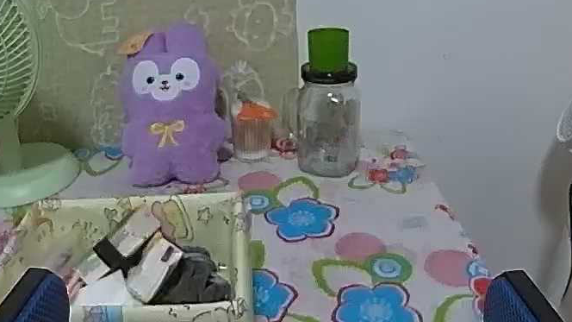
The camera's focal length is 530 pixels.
(1) Taking horizontal pixel position as a number rising toward the right, does the purple plush score higher than the green-lidded jar?
Solution: no
(2) Would sliding the purple plush a little leftward in the image bring it nearer to the green-lidded jar?
Solution: no
